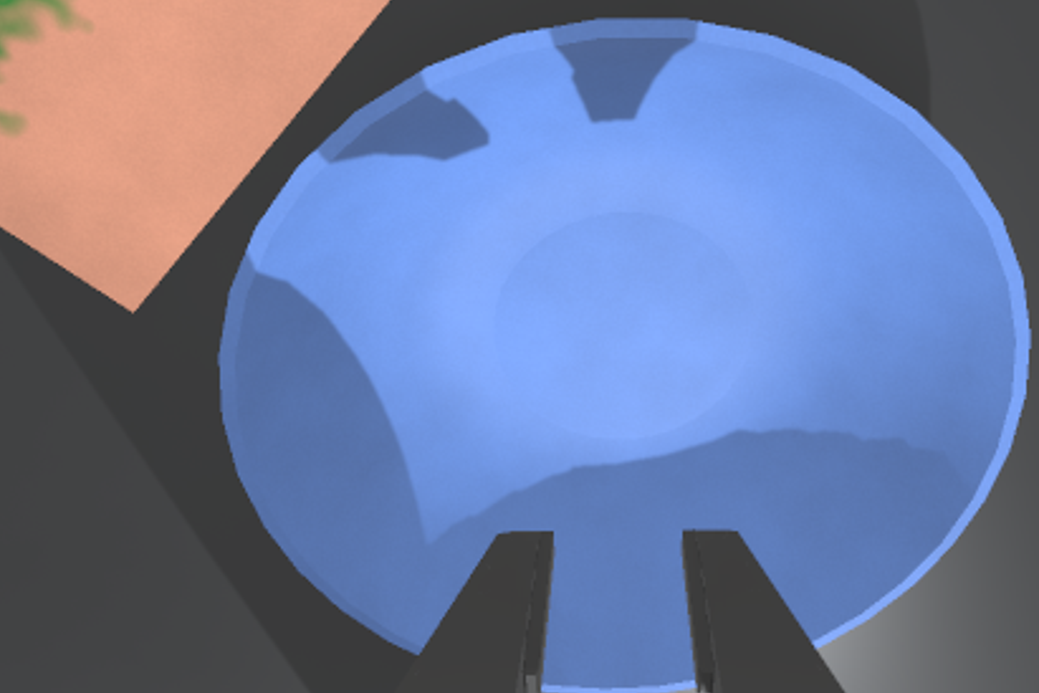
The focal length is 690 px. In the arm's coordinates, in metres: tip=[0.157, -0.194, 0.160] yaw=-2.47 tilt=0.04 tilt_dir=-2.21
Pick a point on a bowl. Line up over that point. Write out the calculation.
Bowl: at (625, 340)
Going straight down, the gripper lands at: (605, 329)
Offset right in the picture ≈ 0.006 m
Offset up in the picture ≈ -0.004 m
Picture right, in the arm's axes = (cos(yaw), sin(yaw)) = (cos(-2.47), sin(-2.47)) = (-0.783, -0.622)
Picture up, in the arm's axes = (-sin(yaw), cos(yaw)) = (0.622, -0.783)
Move = offset right · picture right + offset up · picture up = 0.006 · (-0.783, -0.622) + (-0.004) · (0.622, -0.783) = (-0.007, -0.001) m
Goal = tip + move = (0.157, -0.194) + (-0.007, -0.001) = (0.150, -0.195) m
Distance to move = √((-0.007)² + (-0.001)²) = 0.007 m
Lined up already (within 0.02 m)? 0.007 < 0.02, so yes
